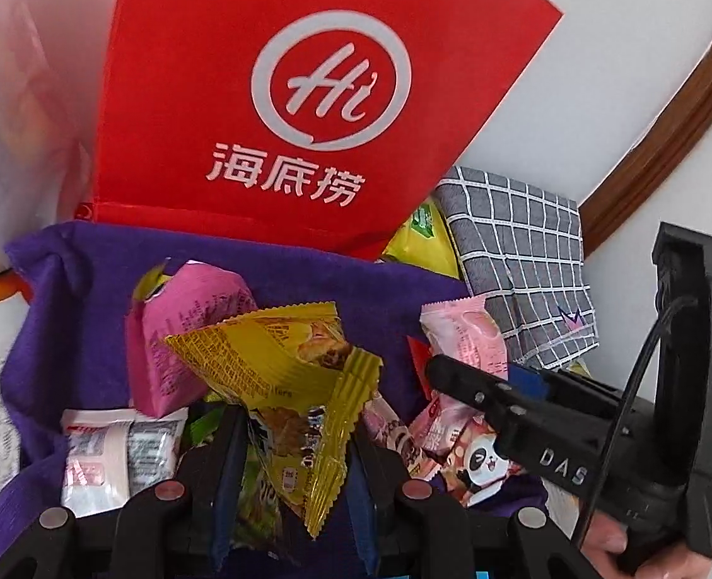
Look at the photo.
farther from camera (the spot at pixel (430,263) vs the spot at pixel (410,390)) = spot at pixel (430,263)
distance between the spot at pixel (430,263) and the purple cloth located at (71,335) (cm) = 29.0
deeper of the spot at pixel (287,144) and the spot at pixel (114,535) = spot at pixel (287,144)
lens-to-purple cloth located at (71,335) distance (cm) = 16.8
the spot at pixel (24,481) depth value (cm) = 9.8
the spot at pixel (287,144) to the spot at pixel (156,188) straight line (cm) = 8.0
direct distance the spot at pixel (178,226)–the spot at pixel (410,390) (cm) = 19.9
